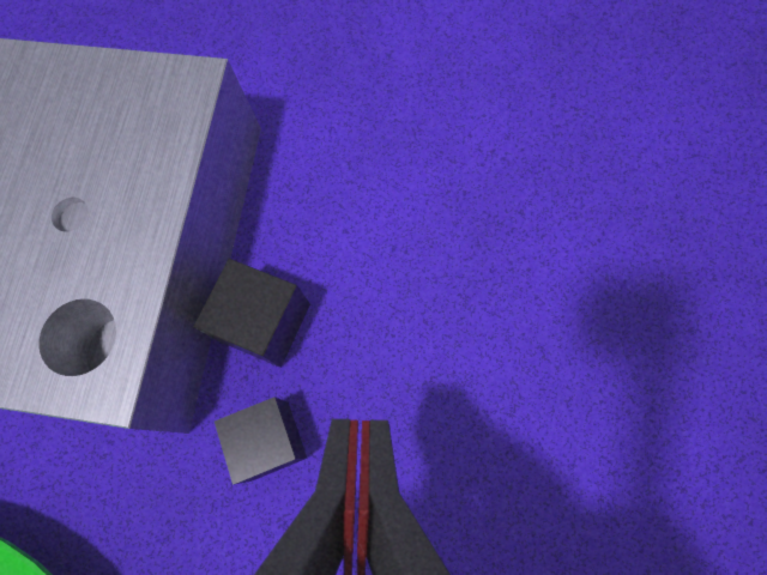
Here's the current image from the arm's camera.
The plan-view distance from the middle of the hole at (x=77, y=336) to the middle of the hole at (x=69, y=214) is 5 cm.
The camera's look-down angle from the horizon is 73°.
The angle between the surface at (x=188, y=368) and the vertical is 0°.
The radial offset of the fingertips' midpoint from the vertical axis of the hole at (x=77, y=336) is 12 cm.
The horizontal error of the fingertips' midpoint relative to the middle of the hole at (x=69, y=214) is 15 cm.
